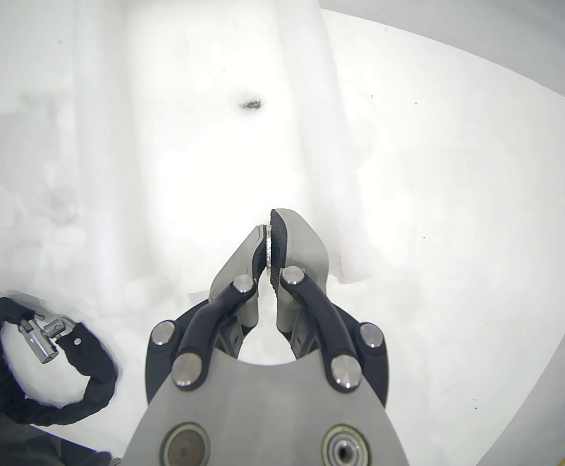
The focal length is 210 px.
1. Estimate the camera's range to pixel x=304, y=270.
0.081 m
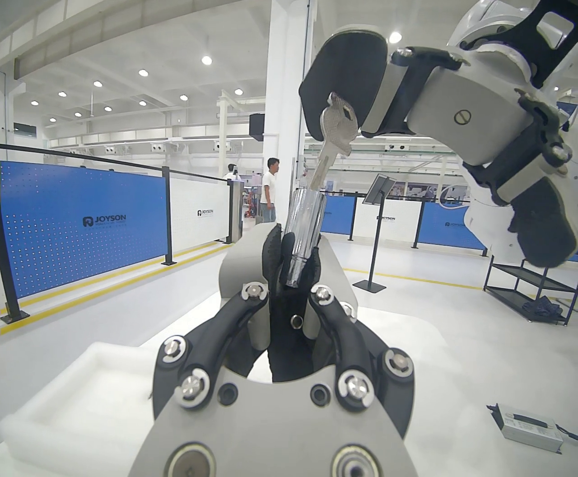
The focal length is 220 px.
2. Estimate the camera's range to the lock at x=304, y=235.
0.114 m
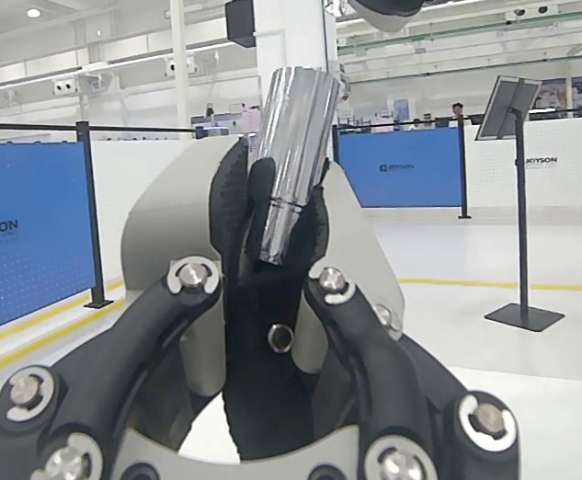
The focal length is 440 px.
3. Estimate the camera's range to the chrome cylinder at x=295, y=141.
0.112 m
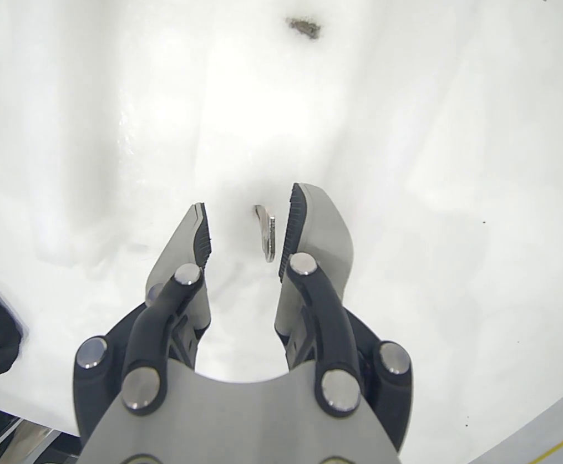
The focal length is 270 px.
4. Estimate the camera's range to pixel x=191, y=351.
0.082 m
